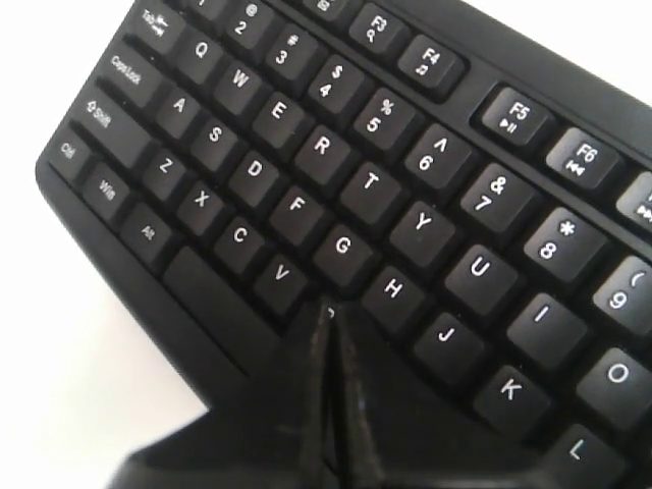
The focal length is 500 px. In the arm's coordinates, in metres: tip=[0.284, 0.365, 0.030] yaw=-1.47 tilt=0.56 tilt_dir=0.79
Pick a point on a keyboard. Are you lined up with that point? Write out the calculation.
Keyboard: pixel (255, 158)
Where the gripper would land: (358, 350)
Gap right in the picture ≈ -0.035 m
Gap up in the picture ≈ 0.057 m
Picture right, in the arm's axes = (cos(yaw), sin(yaw)) = (cos(-1.47), sin(-1.47)) = (0.101, -0.995)
Picture up, in the arm's axes = (-sin(yaw), cos(yaw)) = (0.995, 0.101)
Move = gap right × picture right + gap up × picture up = -0.035 × (0.101, -0.995) + 0.057 × (0.995, 0.101) = (0.053, 0.041) m
Goal = tip + move = (0.284, 0.365) + (0.053, 0.041) = (0.337, 0.406) m
Length of the move = √(0.053² + 0.041²) = 0.067 m
Lined up (within 0.02 m)? 0.067 ≥ 0.02, so no
